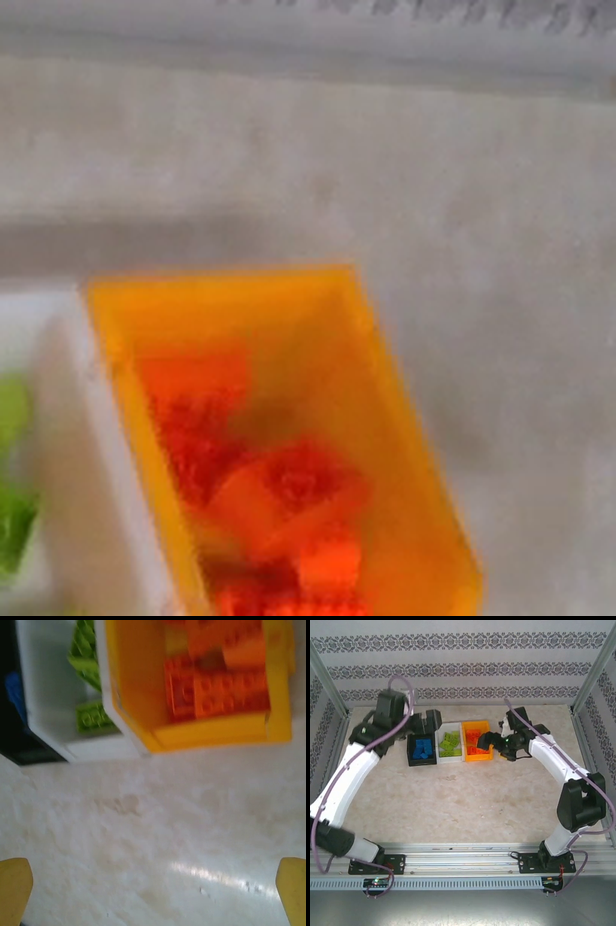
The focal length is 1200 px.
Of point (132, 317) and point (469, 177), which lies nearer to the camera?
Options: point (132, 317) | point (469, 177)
point (132, 317)
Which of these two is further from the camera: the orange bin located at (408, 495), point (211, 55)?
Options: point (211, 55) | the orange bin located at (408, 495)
point (211, 55)
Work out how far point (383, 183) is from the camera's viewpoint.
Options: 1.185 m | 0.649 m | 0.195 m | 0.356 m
0.649 m
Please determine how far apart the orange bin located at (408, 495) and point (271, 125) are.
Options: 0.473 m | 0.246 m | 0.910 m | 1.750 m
0.246 m
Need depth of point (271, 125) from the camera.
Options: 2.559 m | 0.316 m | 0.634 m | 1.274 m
0.634 m
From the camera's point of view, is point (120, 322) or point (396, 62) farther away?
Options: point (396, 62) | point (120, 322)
point (396, 62)
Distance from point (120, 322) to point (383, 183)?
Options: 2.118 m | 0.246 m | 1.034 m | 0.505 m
0.246 m
